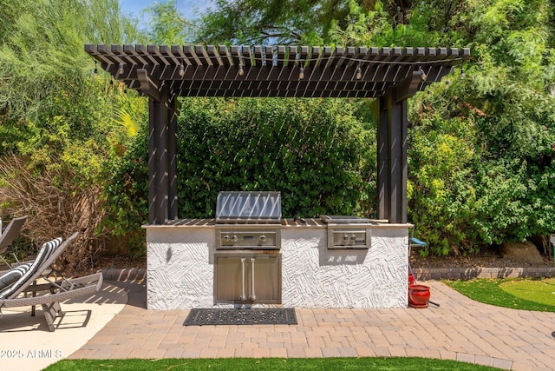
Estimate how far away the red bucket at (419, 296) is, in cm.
539.5
